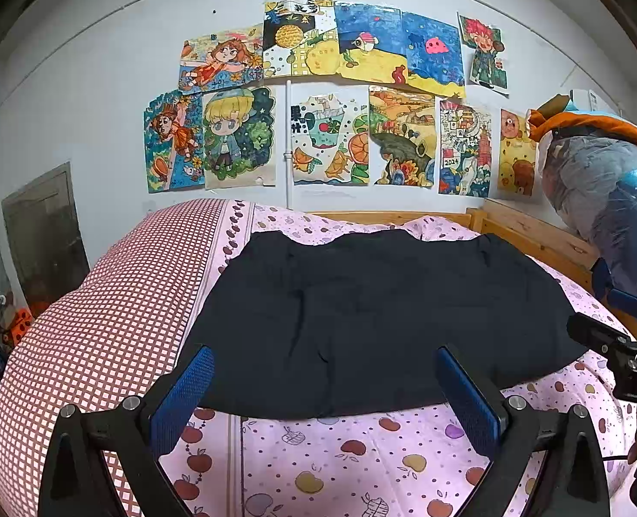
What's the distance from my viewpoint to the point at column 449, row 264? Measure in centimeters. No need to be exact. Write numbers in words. thirty-five centimetres
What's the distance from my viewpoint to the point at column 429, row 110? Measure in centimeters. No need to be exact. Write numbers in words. eighty centimetres
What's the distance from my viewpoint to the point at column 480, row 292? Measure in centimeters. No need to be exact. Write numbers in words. thirty centimetres
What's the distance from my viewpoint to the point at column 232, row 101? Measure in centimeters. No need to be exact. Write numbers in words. seventy-five centimetres
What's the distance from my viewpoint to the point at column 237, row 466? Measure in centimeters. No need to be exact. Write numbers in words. fifteen centimetres
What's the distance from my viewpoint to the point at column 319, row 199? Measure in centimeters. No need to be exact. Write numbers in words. ninety-one centimetres
